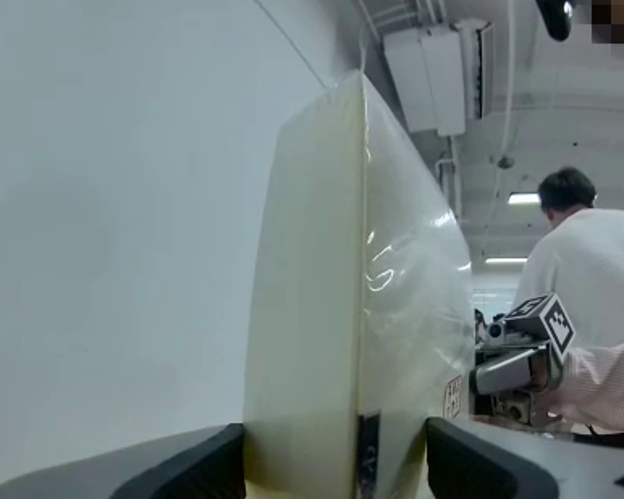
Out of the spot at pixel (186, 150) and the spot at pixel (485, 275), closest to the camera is the spot at pixel (186, 150).
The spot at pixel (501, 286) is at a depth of 438.9 cm.
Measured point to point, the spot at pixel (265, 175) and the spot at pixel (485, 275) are 557.9 cm apart.
